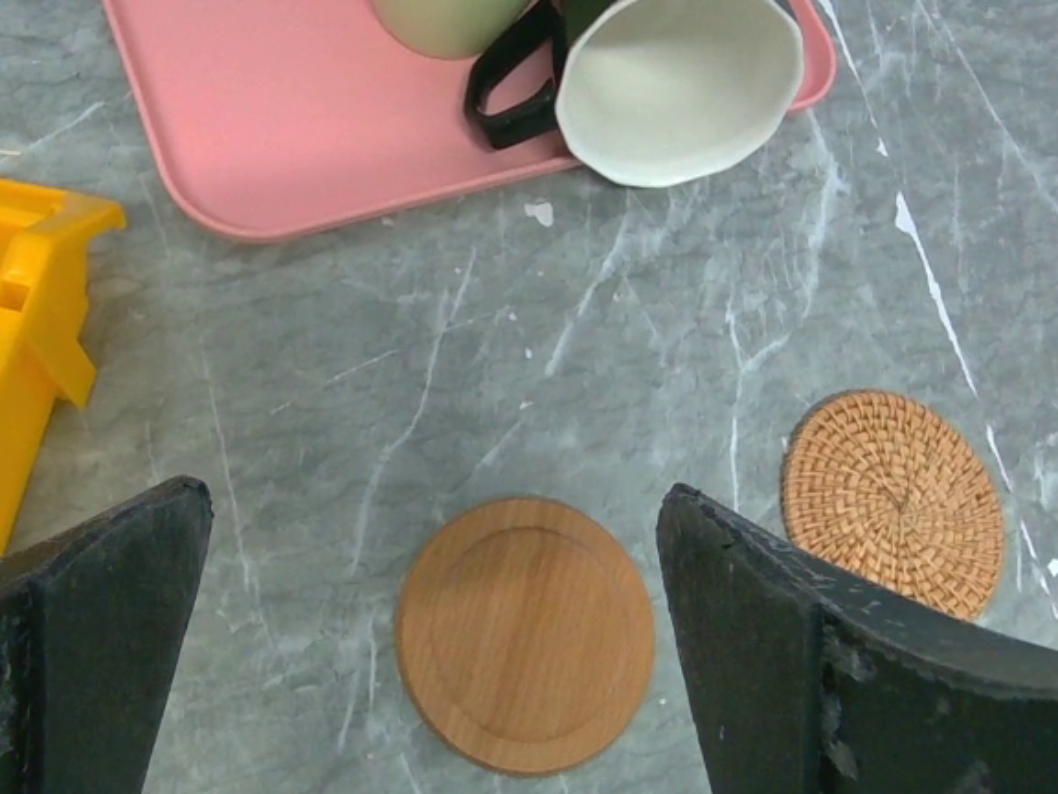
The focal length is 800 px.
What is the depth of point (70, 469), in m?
0.258
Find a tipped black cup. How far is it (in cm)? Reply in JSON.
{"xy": [656, 63], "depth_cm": 31.2}
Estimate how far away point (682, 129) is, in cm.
30.9
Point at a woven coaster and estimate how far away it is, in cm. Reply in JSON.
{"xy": [893, 500], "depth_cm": 31.4}
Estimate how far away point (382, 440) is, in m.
0.283
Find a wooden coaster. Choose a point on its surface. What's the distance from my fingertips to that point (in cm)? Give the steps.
Where the fingertips would meet: pixel (428, 493), depth ≈ 14.9 cm
Wooden coaster: pixel (526, 631), depth ≈ 26.8 cm
Ahead = object depth - fingertip depth = 26.8 - 14.9 = 11.9 cm
Right of the fingertips ≈ 2.8 cm
Down from the fingertips ≈ 6.1 cm
Total distance = √(ahead² + right² + down²) = √(11.9² + 2.8² + 6.1²) = 13.7 cm
